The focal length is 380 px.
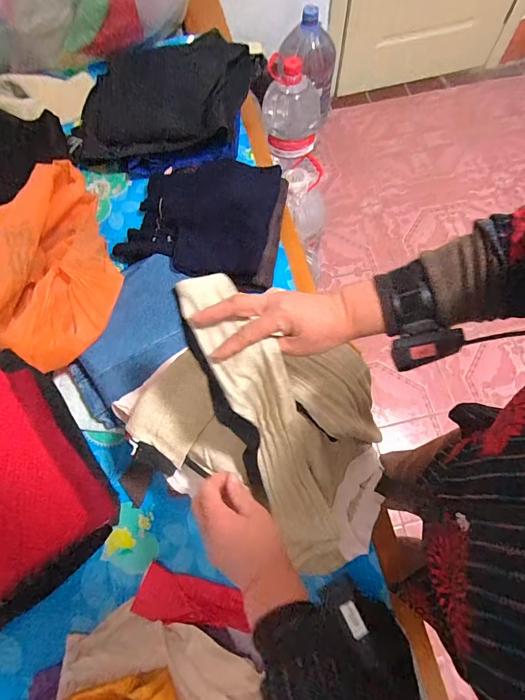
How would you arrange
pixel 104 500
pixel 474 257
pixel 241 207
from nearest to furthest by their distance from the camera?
pixel 474 257, pixel 104 500, pixel 241 207

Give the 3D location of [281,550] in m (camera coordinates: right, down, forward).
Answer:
(0.019, 0.200, 0.381)

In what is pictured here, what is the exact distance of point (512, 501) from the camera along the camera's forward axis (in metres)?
0.235

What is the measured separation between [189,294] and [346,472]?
0.405 metres

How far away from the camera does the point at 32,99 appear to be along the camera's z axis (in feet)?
3.272

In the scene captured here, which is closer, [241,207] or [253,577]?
[253,577]

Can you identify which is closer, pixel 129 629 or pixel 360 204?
pixel 129 629

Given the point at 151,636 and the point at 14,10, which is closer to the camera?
the point at 151,636

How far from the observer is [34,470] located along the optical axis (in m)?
0.431

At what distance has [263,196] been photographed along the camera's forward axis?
2.553 feet

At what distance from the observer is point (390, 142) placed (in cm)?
174.4

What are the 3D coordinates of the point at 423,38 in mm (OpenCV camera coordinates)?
(756, -1464, 1778)

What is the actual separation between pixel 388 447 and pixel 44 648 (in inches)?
41.38

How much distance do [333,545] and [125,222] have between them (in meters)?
0.779

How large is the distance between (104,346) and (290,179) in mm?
766

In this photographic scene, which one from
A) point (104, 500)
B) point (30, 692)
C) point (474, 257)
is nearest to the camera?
point (474, 257)

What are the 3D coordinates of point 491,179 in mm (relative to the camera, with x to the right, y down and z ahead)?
(1018, -761, 1689)

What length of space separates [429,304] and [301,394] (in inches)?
8.47

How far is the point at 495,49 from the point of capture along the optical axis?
207.2cm

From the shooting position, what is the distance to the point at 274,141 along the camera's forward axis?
1.534 metres

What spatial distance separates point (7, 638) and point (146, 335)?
0.514 meters

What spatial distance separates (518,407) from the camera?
27.5 centimetres

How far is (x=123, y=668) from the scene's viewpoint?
0.501 meters
